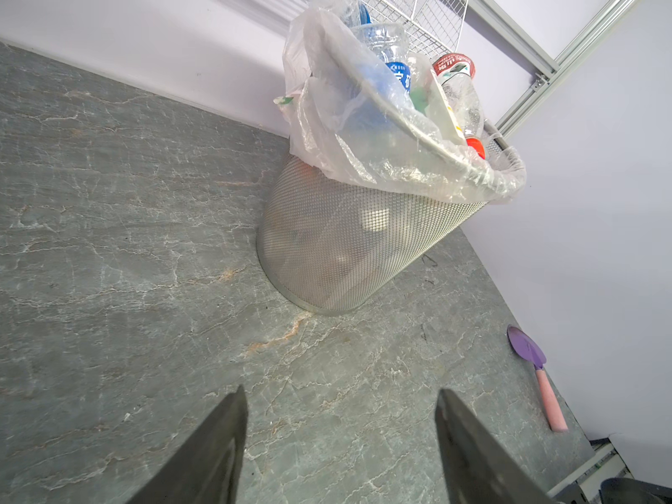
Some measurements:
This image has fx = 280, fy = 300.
estimated depth of the surface at (420, 477)	36cm.
the bin at pixel (353, 244) range from camera	31cm.
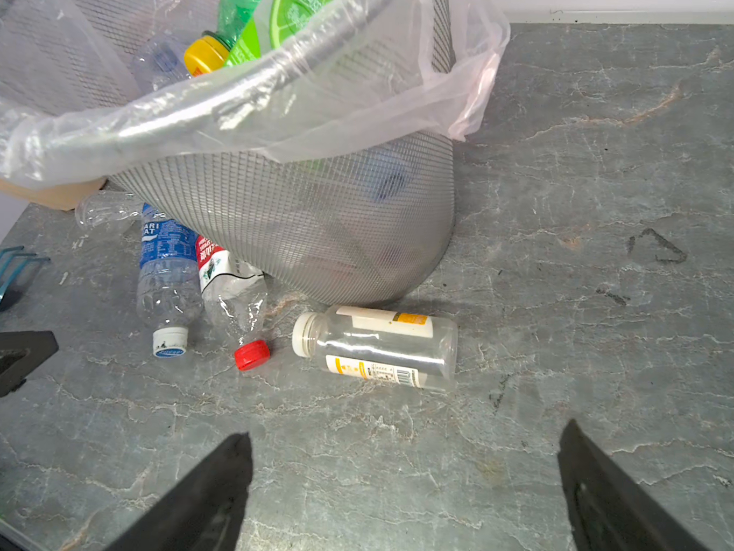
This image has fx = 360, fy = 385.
estimated depth of the orange label at pixel (411, 319)	32cm.
the surface at (58, 412) range from camera	47cm.
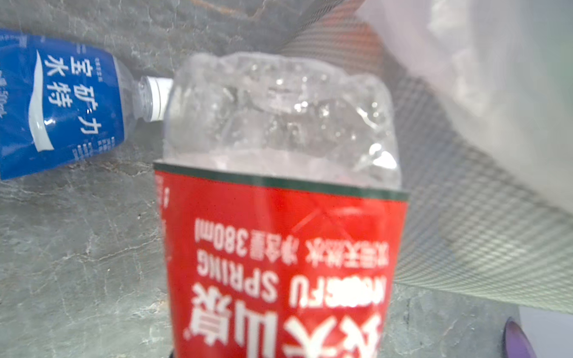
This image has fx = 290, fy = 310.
estimated depth of the surface at (408, 327)	39cm.
the blue-labelled bottle at pixel (52, 102) range from camera	15cm.
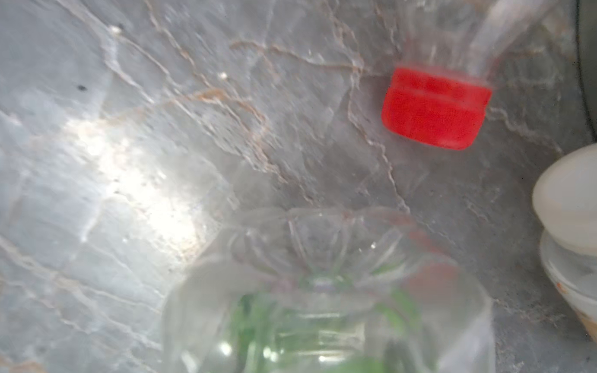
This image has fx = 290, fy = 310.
estimated depth of the red cap at pixel (434, 105)	8cm.
the surface at (348, 163) range from camera	11cm.
